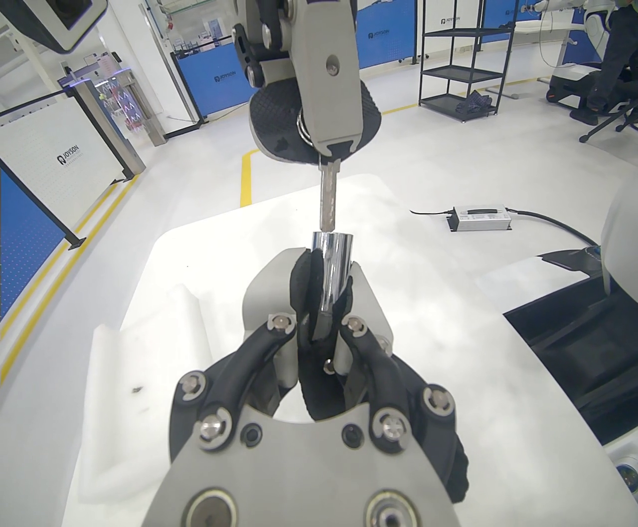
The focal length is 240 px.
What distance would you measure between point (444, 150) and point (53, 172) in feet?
11.798

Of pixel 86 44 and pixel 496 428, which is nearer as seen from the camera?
pixel 496 428

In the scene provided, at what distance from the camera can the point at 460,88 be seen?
2.807 metres

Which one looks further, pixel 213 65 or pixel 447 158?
pixel 213 65

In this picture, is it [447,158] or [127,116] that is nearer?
[447,158]

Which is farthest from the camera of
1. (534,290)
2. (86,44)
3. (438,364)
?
(86,44)

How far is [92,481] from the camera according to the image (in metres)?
0.224

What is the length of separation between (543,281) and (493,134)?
202.7 cm

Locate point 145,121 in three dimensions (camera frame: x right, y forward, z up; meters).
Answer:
(-2.770, 3.936, 2.530)

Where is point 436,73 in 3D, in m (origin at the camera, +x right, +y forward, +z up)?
(1.381, 2.369, 2.043)

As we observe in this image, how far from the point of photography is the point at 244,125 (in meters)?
3.746

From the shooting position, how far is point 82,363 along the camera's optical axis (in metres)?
1.210

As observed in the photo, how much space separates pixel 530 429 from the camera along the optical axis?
0.718ft

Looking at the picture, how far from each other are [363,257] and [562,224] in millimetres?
1419

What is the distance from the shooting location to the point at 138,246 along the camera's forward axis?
1.928 meters

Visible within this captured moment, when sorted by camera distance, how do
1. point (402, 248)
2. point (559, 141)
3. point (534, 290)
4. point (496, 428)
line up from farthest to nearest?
point (559, 141)
point (534, 290)
point (402, 248)
point (496, 428)

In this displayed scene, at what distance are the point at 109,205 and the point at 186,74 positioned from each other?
3.024 metres

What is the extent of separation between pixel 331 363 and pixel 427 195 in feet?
5.673

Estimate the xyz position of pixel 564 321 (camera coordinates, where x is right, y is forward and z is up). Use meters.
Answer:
(0.690, 0.585, -0.142)

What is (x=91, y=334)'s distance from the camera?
1.350 m

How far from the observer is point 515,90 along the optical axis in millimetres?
2568

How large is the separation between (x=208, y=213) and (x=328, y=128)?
215.1 centimetres

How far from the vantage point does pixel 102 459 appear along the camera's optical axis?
0.244m
